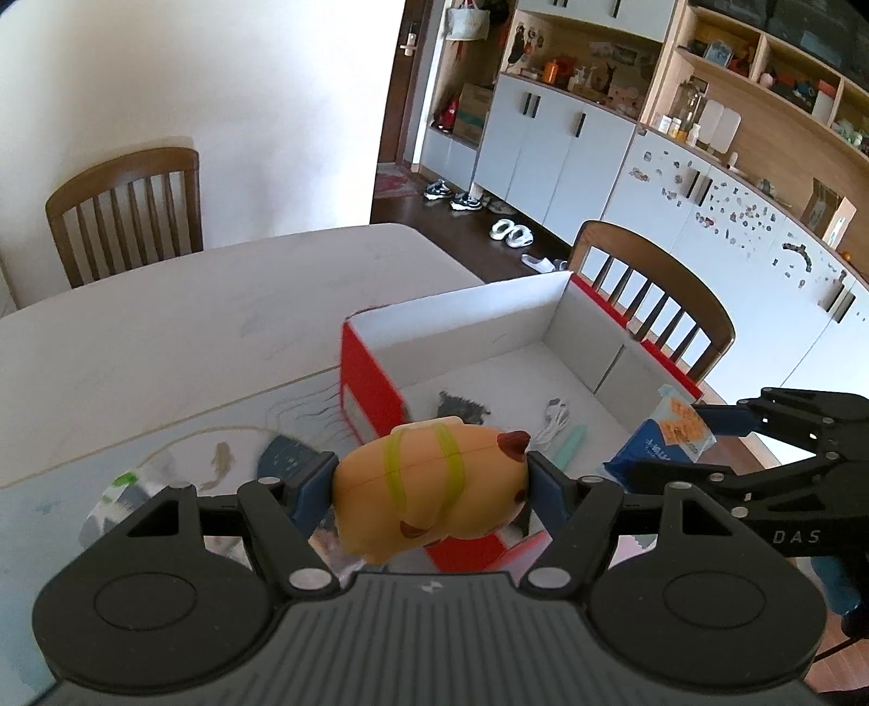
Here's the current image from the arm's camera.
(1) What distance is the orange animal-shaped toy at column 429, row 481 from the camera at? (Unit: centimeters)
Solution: 11.5 centimeters.
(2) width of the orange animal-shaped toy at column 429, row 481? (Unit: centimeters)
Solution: 3.7 centimeters.
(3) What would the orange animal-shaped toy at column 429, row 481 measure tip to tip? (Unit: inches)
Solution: 2.4 inches.
